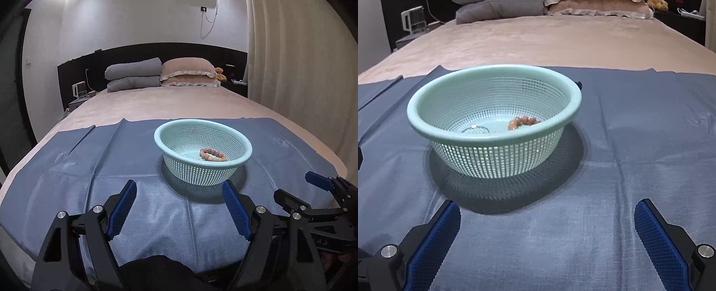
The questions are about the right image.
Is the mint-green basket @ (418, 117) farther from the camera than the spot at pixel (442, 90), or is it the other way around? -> the spot at pixel (442, 90)
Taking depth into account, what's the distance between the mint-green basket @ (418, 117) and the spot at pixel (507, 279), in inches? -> 7.1in
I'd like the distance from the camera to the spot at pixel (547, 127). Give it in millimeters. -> 206mm
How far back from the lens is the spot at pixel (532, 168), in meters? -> 0.266m
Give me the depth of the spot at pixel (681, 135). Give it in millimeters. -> 296mm
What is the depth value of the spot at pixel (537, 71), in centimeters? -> 33.2cm
